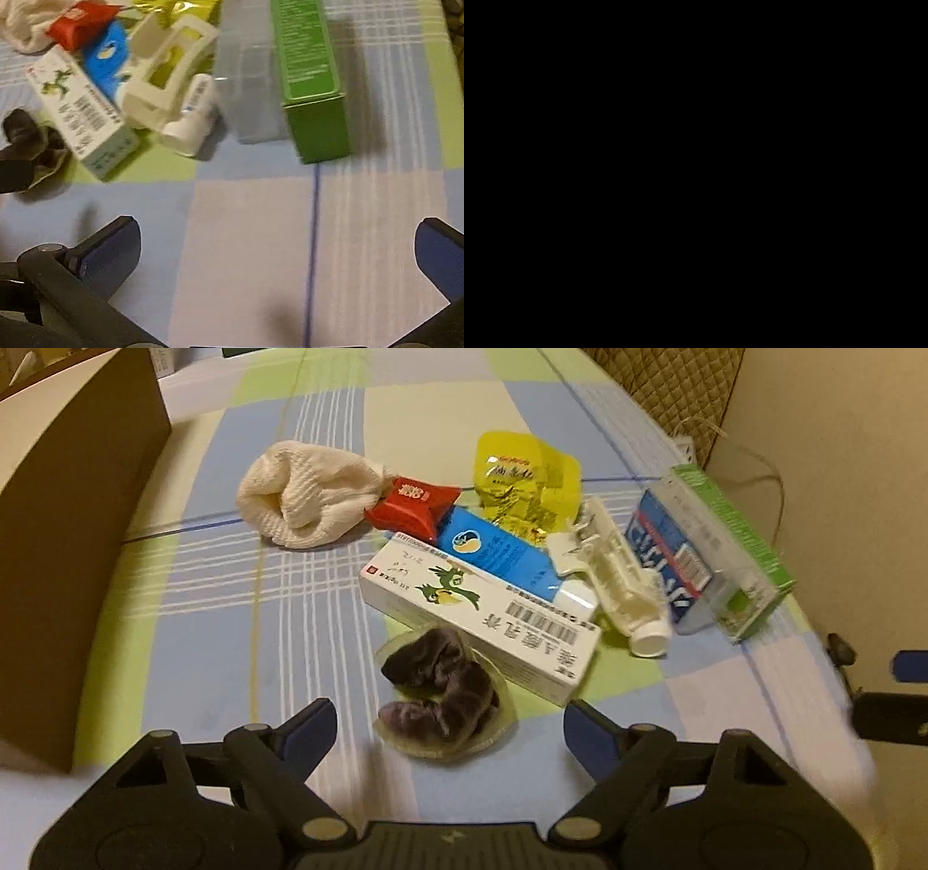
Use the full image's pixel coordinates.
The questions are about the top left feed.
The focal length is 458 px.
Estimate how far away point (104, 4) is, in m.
0.391
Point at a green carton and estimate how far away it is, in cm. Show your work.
Position in the image: (310, 56)
Edge pixels: (277, 69), (335, 58)
Apparent size = sqrt((335 - 277)^2 + (69 - 58)^2) = 59 px
Physical size: about 3.0 cm
Distance from the camera = focal length * physical size / apparent size = 458 * 3.0 / 59 = 23.3 cm
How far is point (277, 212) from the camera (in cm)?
25.1
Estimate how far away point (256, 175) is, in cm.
26.7
